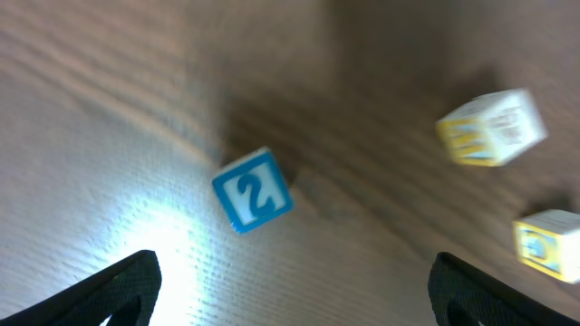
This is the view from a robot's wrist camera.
**With respect to the gripper, is the block located at (250, 188) located on the left or on the right?
A: right
B: left**
B: left

**From the fingertips, how far forward (along the gripper axis) is the block located at (250, 188)?
A: 0.092 meters
B: 0.045 meters
C: 0.022 meters
D: 0.011 meters**
B: 0.045 meters

